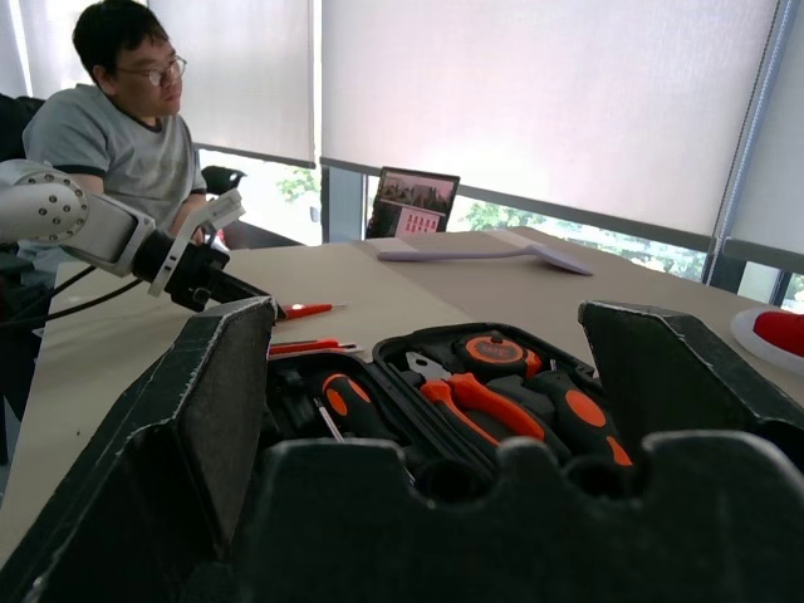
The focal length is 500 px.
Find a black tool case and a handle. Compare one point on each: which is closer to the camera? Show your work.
Black tool case: at (210, 490), depth ≈ 6.2 cm
Handle: at (347, 398), depth ≈ 32.2 cm
Compare the depths: 6.2 < 32.2
Answer: black tool case
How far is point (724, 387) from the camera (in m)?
0.062
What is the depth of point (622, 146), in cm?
97.0
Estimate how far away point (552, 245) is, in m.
0.854
